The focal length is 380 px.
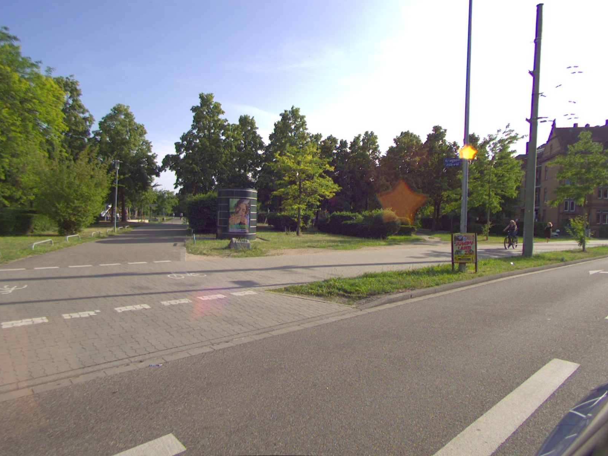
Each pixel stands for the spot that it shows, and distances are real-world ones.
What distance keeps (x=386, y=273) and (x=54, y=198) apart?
18.3 metres

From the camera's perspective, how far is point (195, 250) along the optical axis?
43.3ft

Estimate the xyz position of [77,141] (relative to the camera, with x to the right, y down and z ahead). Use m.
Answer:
(-21.78, -7.96, 34.80)

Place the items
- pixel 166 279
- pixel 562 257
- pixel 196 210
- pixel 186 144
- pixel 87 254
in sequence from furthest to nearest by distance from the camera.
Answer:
1. pixel 186 144
2. pixel 196 210
3. pixel 562 257
4. pixel 87 254
5. pixel 166 279

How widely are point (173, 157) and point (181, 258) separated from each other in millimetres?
32086

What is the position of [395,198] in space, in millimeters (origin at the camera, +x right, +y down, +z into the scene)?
(12809, -4013, 53906)

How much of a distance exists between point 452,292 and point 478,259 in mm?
6697

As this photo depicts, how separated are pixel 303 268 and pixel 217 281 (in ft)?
9.92

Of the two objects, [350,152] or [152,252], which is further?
[350,152]

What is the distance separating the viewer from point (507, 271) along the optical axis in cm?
1161

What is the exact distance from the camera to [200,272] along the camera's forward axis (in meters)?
8.88

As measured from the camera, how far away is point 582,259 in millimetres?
18070

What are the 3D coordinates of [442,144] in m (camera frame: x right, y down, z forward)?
(17.68, -10.23, 49.40)

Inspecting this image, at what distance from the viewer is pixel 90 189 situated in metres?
20.3

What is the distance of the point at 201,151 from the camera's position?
38.9 meters

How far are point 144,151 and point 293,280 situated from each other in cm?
3952

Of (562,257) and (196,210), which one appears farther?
(196,210)

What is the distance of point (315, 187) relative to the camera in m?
27.5

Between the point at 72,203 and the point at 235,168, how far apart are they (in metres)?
26.4

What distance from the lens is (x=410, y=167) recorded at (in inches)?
1924

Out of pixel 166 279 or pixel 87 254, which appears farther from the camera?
pixel 87 254

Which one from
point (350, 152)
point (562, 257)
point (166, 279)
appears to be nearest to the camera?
point (166, 279)

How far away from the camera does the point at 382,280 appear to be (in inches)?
360
